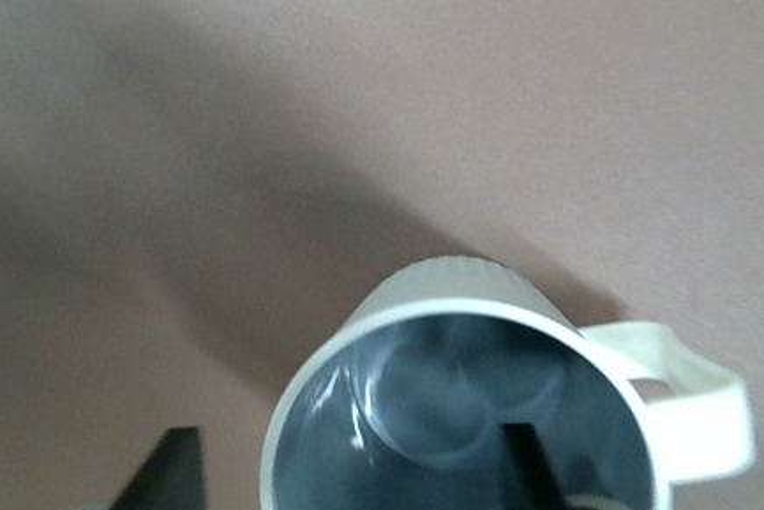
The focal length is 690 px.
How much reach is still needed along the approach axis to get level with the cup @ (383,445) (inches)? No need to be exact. 2 in.
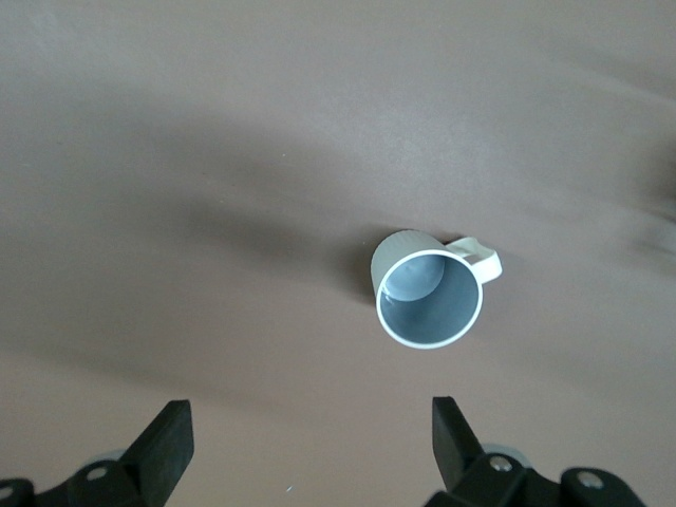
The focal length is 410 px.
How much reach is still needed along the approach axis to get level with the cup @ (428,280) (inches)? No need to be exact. 9 in.
